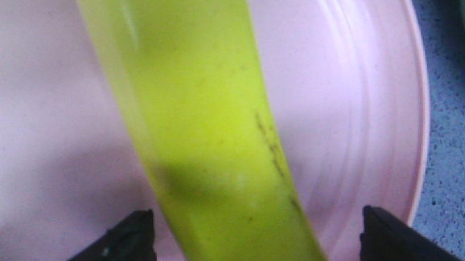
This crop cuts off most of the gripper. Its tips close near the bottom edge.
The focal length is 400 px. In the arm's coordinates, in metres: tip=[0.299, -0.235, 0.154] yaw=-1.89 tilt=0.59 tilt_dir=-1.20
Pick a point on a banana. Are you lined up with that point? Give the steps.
Banana: at (170, 27)
Spot straight below the gripper: (256, 256)
Offset right in the image ≈ -0.032 m
Offset up in the image ≈ 0.058 m
Image right, in the arm's axes = (cos(yaw), sin(yaw)) = (cos(-1.89), sin(-1.89)) = (-0.314, -0.949)
Image up, in the arm's axes = (-sin(yaw), cos(yaw)) = (0.949, -0.314)
Move = offset right × image right + offset up × image up = -0.032 × (-0.314, -0.949) + 0.058 × (0.949, -0.314) = (0.065, 0.012) m
New position = tip + move = (0.299, -0.235) + (0.065, 0.012) = (0.364, -0.223) m
Distance to move = √(0.065² + 0.012²) = 0.066 m
Lined up (within 0.02 m)? 0.066 ≥ 0.02, so no
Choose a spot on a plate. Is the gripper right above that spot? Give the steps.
Plate: at (339, 34)
Spot straight below the gripper: (256, 256)
Offset right in the image ≈ 0.046 m
Offset up in the image ≈ 0.077 m
Image right, in the arm's axes = (cos(yaw), sin(yaw)) = (cos(-1.89), sin(-1.89)) = (-0.314, -0.949)
Image up, in the arm's axes = (-sin(yaw), cos(yaw)) = (0.949, -0.314)
Move = offset right × image right + offset up × image up = 0.046 × (-0.314, -0.949) + 0.077 × (0.949, -0.314) = (0.059, -0.068) m
New position = tip + move = (0.299, -0.235) + (0.059, -0.068) = (0.358, -0.303) m
Distance to move = √(0.059² + (-0.068)²) = 0.090 m
Lined up (within 0.02 m)? 0.090 ≥ 0.02, so no
